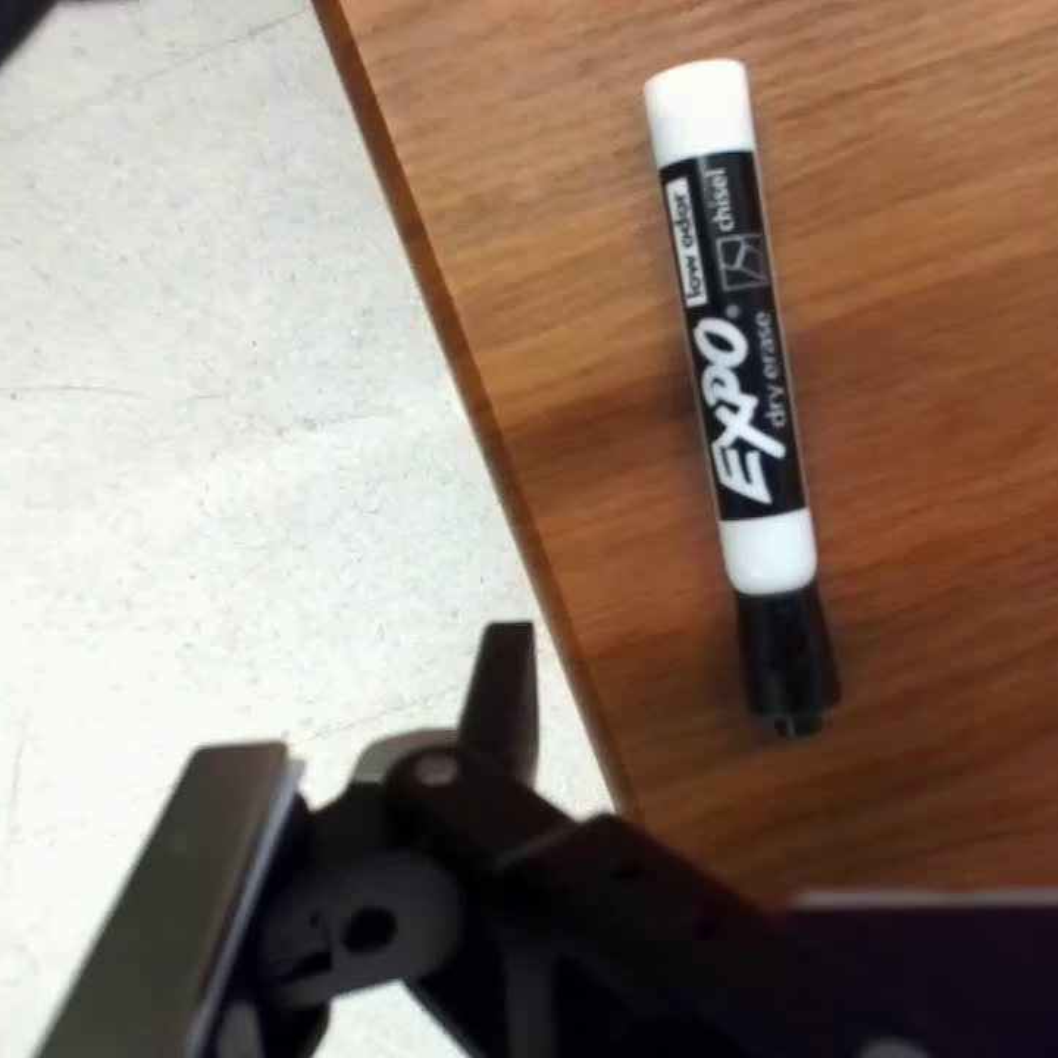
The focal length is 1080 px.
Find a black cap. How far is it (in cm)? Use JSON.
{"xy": [792, 681], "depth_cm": 19.2}
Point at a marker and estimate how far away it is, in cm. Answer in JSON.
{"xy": [707, 178], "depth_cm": 17.8}
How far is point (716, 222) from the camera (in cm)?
17.9
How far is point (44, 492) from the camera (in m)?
0.98
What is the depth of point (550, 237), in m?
0.20
